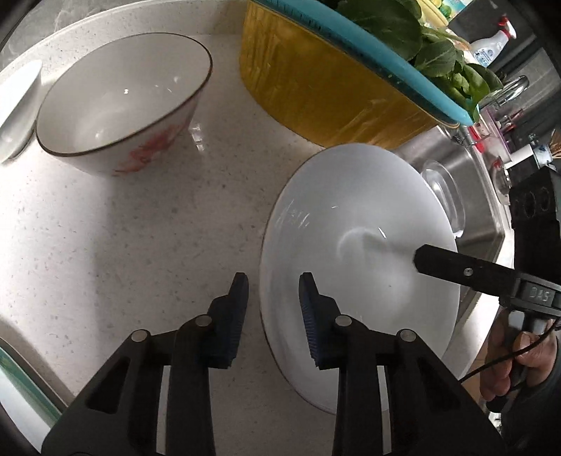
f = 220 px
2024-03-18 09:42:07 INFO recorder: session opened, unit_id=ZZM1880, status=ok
Input: From this vantage point, how far off is the speckled countertop near (123,246)? (in metres)
Output: 0.134
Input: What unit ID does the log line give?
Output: The unit ID in the log line is ZZM1880.
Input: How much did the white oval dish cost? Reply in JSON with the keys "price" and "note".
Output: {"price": null, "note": "The price can't be told from the photo."}
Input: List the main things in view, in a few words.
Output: White dishes, leafy greens, a sink, black grippers, a hand
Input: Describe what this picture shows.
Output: A kitchen counter beside a sink holds white dishes and a container with green leaves, with black gripper fingers in front and a hand holding another black device on the right.
